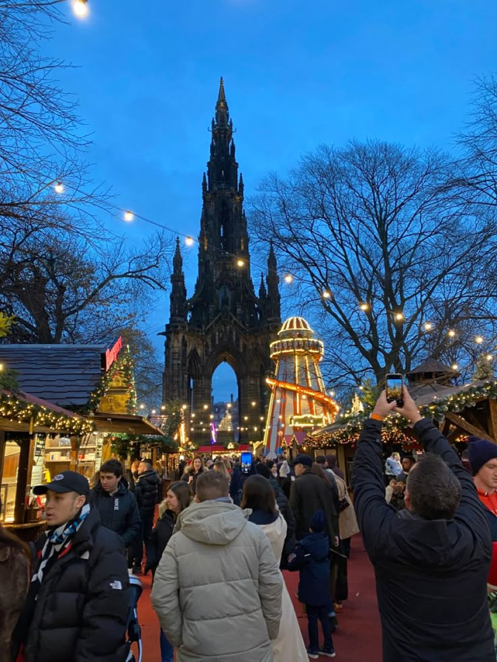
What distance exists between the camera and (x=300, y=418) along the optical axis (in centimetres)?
2072

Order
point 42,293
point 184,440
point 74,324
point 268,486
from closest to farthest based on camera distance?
1. point 268,486
2. point 42,293
3. point 74,324
4. point 184,440

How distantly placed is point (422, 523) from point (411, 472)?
225 mm

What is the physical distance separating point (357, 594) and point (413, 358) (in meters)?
10.3

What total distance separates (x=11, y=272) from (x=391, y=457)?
8.21 m

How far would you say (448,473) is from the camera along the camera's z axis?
6.04ft

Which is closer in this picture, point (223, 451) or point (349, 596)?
point (349, 596)

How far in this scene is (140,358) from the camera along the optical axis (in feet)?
81.2

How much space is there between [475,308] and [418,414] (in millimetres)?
6773

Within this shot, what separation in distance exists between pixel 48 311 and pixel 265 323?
44.2 m

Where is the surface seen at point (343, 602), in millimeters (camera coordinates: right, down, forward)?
(1166, 3337, 5621)

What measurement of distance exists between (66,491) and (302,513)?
11.3 feet

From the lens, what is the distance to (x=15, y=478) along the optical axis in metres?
7.70

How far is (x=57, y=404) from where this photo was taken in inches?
340

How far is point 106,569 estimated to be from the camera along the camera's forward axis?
2.14 meters

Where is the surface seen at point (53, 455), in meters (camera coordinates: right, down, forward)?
(-4.11, 2.64, 9.65)

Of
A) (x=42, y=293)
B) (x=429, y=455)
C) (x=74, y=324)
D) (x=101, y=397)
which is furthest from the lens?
(x=74, y=324)

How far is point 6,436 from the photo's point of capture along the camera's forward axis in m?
7.26

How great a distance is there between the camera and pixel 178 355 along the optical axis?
2165 inches

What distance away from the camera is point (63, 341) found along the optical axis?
21.9 metres

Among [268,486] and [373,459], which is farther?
[268,486]

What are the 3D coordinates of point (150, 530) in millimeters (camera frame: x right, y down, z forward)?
(-1668, 3393, 7762)

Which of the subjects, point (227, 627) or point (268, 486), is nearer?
point (227, 627)
